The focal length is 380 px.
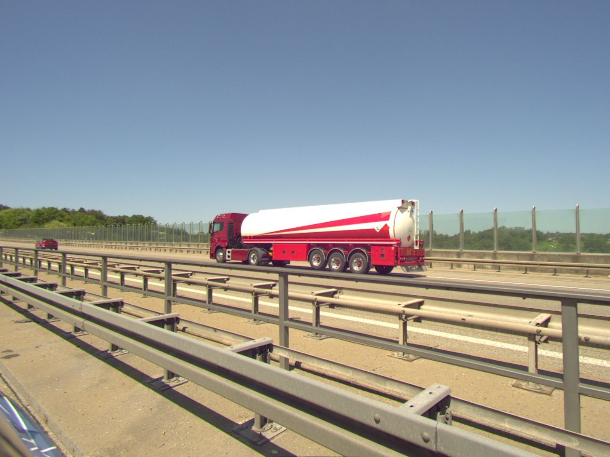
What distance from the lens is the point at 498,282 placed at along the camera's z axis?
1646 cm

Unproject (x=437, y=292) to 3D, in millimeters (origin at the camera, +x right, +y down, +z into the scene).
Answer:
(4097, 1927, 11584)

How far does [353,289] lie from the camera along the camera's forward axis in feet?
40.0

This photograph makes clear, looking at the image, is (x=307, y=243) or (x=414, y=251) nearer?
(x=414, y=251)

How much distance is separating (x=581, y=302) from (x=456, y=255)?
21.6 ft

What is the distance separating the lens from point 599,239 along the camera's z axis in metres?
18.2

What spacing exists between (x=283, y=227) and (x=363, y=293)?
421 inches

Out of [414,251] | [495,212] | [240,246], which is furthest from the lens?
[240,246]

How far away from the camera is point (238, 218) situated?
24.5m

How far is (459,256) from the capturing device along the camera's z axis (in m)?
16.3

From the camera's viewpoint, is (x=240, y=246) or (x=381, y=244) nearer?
(x=381, y=244)

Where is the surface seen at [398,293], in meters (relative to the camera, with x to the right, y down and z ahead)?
(2.81, 1.89, 11.26)

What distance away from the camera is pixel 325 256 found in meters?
19.0

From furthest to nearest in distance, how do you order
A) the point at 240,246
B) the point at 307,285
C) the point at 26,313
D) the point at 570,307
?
1. the point at 240,246
2. the point at 307,285
3. the point at 570,307
4. the point at 26,313

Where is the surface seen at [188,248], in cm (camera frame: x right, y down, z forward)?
(-1352, 228, 4500)

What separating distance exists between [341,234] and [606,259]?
12949 millimetres

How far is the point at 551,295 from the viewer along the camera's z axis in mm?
11447

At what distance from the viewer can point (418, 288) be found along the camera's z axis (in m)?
13.1

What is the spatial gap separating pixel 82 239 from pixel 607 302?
7856cm

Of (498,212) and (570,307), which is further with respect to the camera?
(498,212)

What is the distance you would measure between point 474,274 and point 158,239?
136 ft

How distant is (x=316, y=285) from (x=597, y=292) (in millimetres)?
9587

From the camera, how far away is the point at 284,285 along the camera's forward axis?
13.4m
